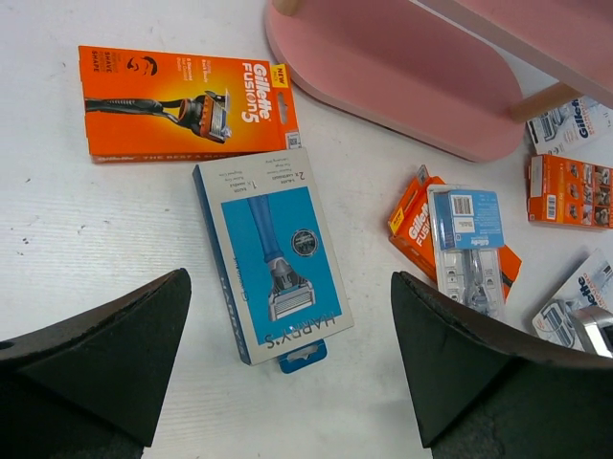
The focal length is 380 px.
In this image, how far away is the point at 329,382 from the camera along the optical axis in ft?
1.291

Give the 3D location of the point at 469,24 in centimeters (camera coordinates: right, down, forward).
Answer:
(12.8, -16.2, 28.8)

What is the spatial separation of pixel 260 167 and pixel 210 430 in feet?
0.814

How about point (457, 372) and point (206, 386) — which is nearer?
point (457, 372)

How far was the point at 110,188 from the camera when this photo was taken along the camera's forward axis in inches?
13.30

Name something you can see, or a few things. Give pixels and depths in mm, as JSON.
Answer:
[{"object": "orange pack", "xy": [418, 226], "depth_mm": 440}, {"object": "orange card", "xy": [183, 100], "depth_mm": 351}]

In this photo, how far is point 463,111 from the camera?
1.614 ft

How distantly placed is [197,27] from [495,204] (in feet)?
1.311

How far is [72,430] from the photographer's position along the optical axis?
0.075m

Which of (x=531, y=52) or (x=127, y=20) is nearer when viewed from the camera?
(x=531, y=52)

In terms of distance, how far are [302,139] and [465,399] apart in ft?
1.224

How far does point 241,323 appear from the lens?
13.08 inches

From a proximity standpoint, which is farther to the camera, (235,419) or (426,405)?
(235,419)

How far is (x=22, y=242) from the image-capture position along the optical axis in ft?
1.003

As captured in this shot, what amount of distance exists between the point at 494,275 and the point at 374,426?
0.236 metres

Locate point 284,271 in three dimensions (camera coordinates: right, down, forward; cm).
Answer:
(-1.8, 3.5, 35.7)

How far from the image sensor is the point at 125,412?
0.319ft

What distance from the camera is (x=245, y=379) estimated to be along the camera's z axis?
361 millimetres
